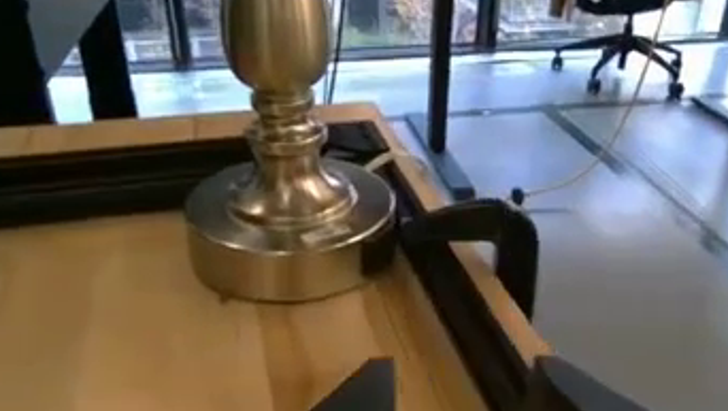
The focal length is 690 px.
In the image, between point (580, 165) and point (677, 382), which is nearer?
point (677, 382)

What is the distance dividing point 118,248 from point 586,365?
4.446 feet

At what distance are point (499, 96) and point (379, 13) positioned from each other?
30.89 inches

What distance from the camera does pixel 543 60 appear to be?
12.101 feet

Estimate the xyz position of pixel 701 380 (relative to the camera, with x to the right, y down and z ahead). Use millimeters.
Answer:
(771, 397, 1506)

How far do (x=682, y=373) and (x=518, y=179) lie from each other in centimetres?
104.3

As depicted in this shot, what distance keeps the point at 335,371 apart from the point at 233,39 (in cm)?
17.8

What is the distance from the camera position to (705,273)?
1.909m

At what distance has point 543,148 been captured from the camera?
8.827ft

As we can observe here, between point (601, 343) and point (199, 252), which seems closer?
point (199, 252)

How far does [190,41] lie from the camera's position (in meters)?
3.480

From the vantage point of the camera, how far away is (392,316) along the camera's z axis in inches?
14.77

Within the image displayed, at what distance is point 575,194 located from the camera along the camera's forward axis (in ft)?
7.670

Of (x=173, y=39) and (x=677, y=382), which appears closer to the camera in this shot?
(x=677, y=382)

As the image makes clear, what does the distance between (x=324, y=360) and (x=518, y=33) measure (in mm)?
3546

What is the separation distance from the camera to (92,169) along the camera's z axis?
0.515 m

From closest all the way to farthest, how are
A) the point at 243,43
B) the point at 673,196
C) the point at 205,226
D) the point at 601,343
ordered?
the point at 243,43 < the point at 205,226 < the point at 601,343 < the point at 673,196

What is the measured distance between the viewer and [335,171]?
1.459 ft

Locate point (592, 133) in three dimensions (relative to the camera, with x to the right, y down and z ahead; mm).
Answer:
(948, -296, 2846)

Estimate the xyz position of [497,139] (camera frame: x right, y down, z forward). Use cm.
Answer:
(53.4, -25.9, 277.1)

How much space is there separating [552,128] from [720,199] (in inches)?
30.13

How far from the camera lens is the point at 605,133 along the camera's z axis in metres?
2.847

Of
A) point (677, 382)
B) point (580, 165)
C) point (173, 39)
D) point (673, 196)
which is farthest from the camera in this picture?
point (173, 39)
